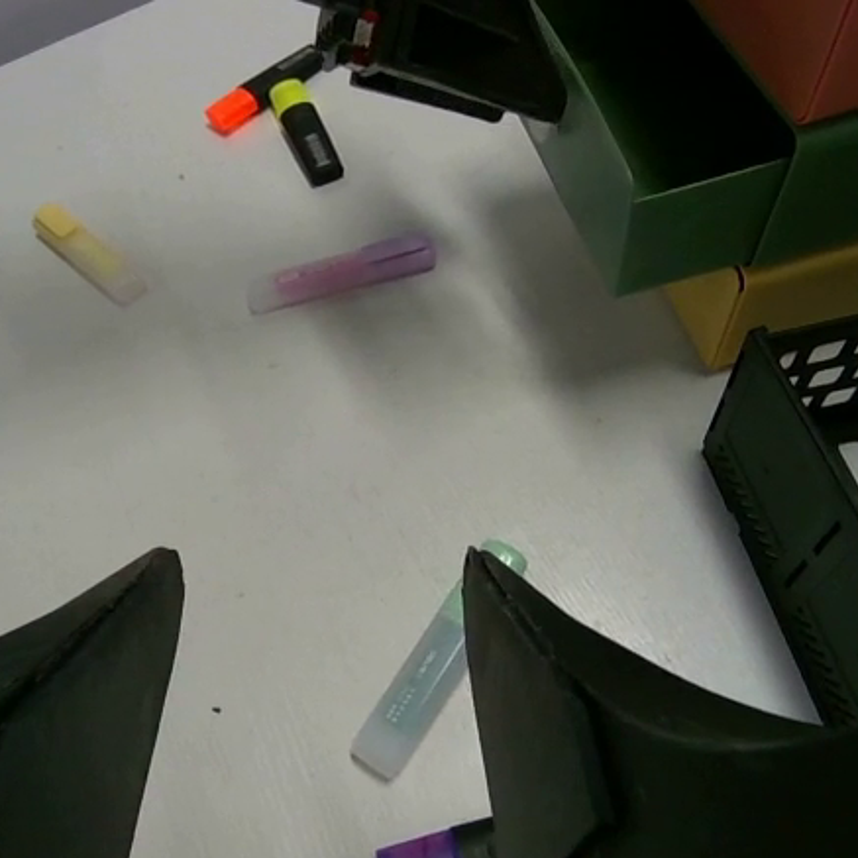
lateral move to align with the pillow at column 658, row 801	Can't see any pillow.
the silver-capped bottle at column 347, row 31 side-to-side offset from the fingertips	Not in the image.
pixel of the yellow bottom drawer	column 825, row 295
